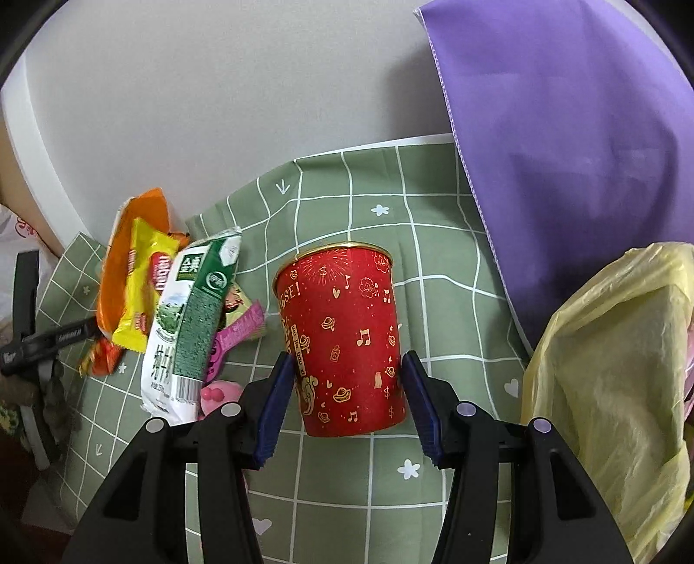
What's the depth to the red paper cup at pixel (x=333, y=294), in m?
0.111 meters.
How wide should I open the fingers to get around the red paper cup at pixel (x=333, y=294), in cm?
5.1 centimeters.
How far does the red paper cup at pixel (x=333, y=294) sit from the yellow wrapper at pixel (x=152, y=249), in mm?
211 millimeters.
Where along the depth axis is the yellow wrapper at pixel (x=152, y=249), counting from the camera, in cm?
20.9 centimeters.
